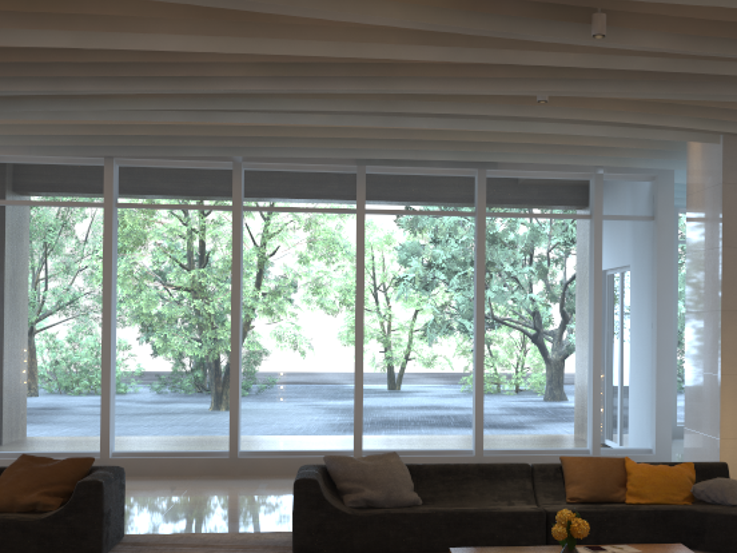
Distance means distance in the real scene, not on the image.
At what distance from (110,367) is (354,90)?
5.58 m

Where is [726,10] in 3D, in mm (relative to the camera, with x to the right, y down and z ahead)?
(2253, -1687, 7300)

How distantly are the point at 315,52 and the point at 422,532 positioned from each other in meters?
3.52

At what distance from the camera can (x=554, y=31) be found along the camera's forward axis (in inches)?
285

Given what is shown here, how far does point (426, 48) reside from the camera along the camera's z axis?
8.04 metres

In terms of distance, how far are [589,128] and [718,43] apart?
11.4ft

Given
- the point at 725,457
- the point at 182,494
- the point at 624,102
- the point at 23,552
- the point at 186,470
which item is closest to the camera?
the point at 23,552

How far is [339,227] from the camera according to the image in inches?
544

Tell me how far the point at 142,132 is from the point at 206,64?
3826 millimetres

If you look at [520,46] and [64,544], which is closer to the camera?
[520,46]

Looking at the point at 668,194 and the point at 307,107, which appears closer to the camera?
the point at 307,107

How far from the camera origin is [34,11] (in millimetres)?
7867

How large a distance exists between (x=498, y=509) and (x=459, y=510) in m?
0.30

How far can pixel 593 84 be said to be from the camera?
8.88m

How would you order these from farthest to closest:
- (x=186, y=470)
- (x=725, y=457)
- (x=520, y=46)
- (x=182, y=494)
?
1. (x=186, y=470)
2. (x=182, y=494)
3. (x=725, y=457)
4. (x=520, y=46)

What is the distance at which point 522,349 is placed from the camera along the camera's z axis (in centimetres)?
1381

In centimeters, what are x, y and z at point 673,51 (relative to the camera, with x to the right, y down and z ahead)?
(197, -146, 752)

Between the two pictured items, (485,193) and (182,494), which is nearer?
(182,494)

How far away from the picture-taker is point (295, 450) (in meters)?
13.7

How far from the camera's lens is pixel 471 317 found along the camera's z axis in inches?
544

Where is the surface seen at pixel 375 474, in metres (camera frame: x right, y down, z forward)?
(0.06, 1.54, 9.25)

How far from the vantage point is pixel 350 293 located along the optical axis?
13.8m

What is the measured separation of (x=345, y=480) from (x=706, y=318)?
4.46 m
